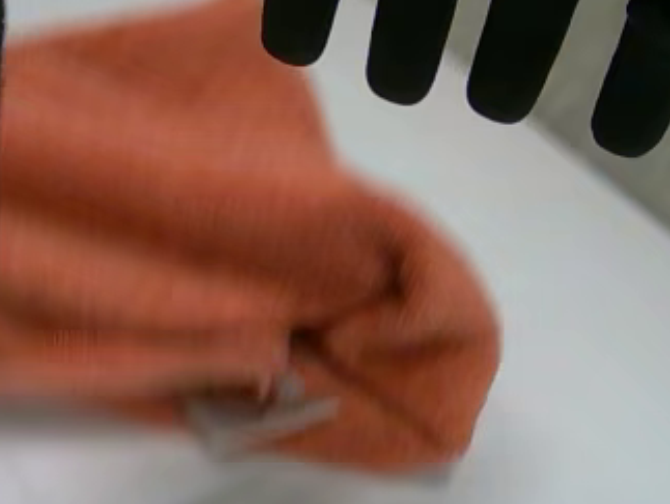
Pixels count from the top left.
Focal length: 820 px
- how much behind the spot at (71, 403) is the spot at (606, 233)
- Approx. 12.6 inches.
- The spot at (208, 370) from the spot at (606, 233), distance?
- Approx. 15.4 inches.
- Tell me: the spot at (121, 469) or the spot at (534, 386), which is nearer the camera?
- The spot at (121, 469).
